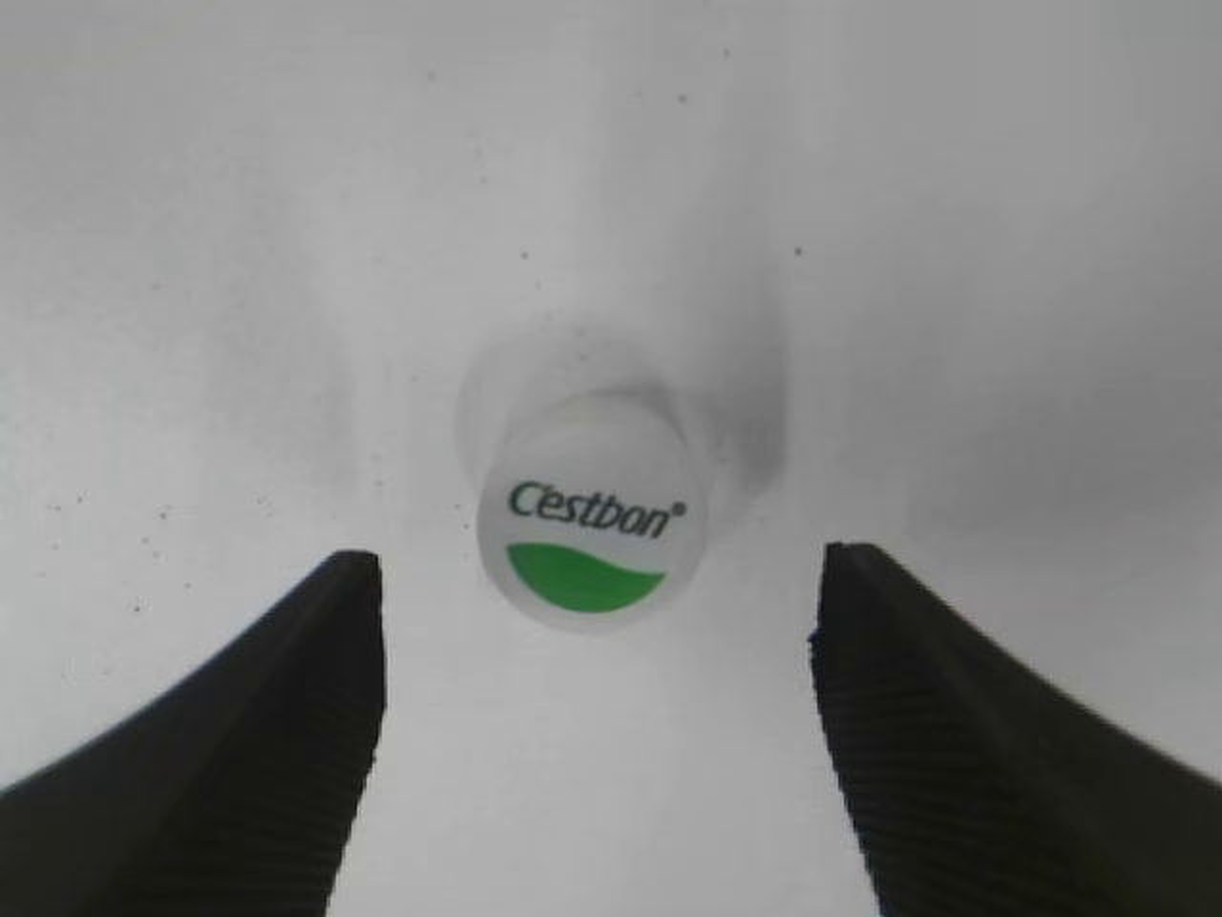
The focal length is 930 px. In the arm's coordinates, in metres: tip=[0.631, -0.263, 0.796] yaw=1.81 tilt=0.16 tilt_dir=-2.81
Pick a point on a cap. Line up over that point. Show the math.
Cap: pixel (587, 514)
Where the gripper would land: (607, 619)
Offset right in the picture: about -0.002 m
Offset up in the picture: about 0.016 m
Picture right, in the arm's axes = (cos(yaw), sin(yaw)) = (cos(1.81), sin(1.81)) = (-0.237, 0.972)
Picture up, in the arm's axes = (-sin(yaw), cos(yaw)) = (-0.972, -0.237)
Move = offset right * picture right + offset up * picture up = -0.002 * (-0.237, 0.972) + 0.016 * (-0.972, -0.237) = (-0.015, -0.006) m
Goal = tip + move = (0.631, -0.263) + (-0.015, -0.006) = (0.616, -0.269) m
Distance to move = sqrt((-0.015)^2 + (-0.006)^2) = 0.016 m
Lined up to begin with (within 0.02 m)? 0.016 < 0.02, so yes
